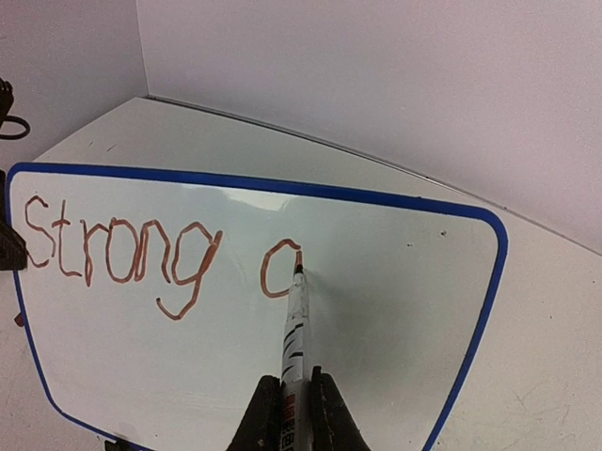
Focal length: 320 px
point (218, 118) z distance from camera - 610 millimeters
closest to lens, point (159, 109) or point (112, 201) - point (112, 201)
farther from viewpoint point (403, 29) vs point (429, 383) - point (403, 29)
